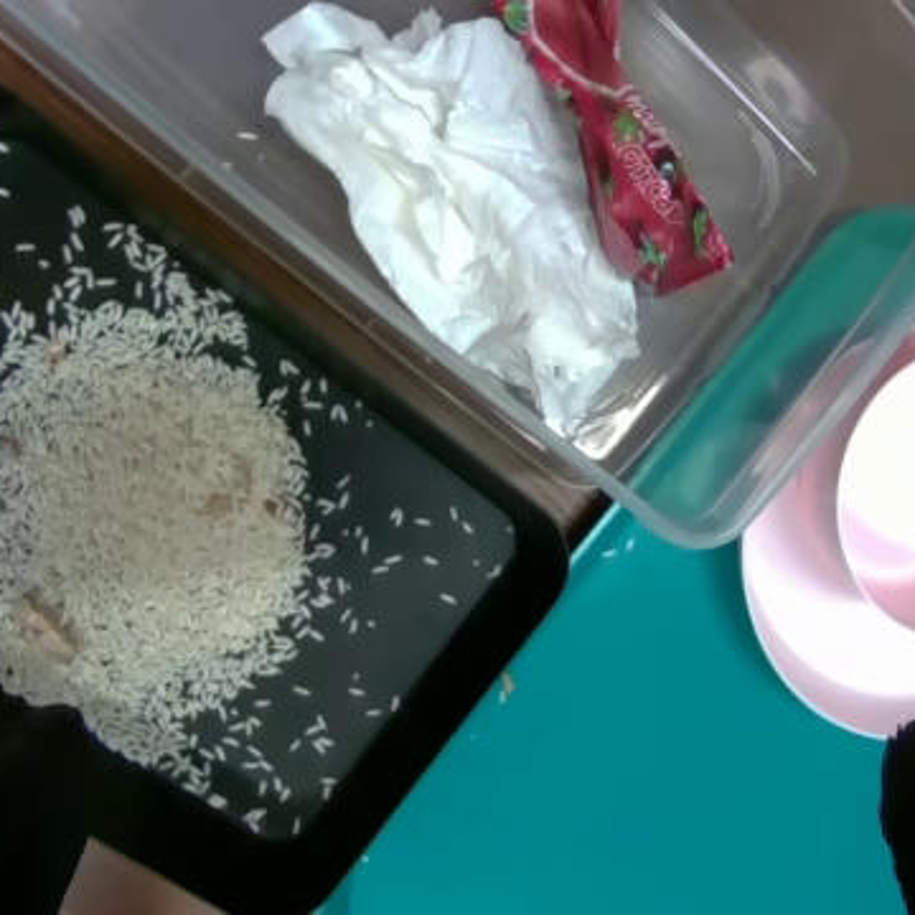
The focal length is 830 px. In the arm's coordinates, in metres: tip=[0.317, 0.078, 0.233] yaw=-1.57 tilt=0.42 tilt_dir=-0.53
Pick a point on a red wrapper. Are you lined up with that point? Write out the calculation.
Red wrapper: pixel (662, 240)
Going straight down, the gripper lands at: (356, 486)
Error right in the image: about 0.102 m
Error up in the image: about 0.092 m
Image right, in the arm's axes = (cos(yaw), sin(yaw)) = (cos(-1.57), sin(-1.57)) = (0.001, -1.000)
Image up, in the arm's axes = (-sin(yaw), cos(yaw)) = (1.000, 0.001)
Move = error right * image right + error up * image up = 0.102 * (0.001, -1.000) + 0.092 * (1.000, 0.001) = (0.092, -0.102) m
New position = tip + move = (0.317, 0.078) + (0.092, -0.102) = (0.409, -0.024) m
Length of the move = sqrt(0.092^2 + (-0.102)^2) = 0.137 m
Lined up (within 0.02 m)? 0.137 >= 0.02, so no
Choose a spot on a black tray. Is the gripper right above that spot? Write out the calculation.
Black tray: pixel (273, 873)
Going straight down, the gripper lands at: (356, 486)
Error right in the image: about -0.034 m
Error up in the image: about -0.156 m
Image right, in the arm's axes = (cos(yaw), sin(yaw)) = (cos(-1.57), sin(-1.57)) = (0.001, -1.000)
Image up, in the arm's axes = (-sin(yaw), cos(yaw)) = (1.000, 0.001)
Move = error right * image right + error up * image up = -0.034 * (0.001, -1.000) + (-0.156) * (1.000, 0.001) = (-0.156, 0.034) m
New position = tip + move = (0.317, 0.078) + (-0.156, 0.034) = (0.161, 0.112) m
Length of the move = sqrt((-0.156)^2 + 0.034^2) = 0.160 m
Lined up (within 0.02 m)? 0.160 >= 0.02, so no
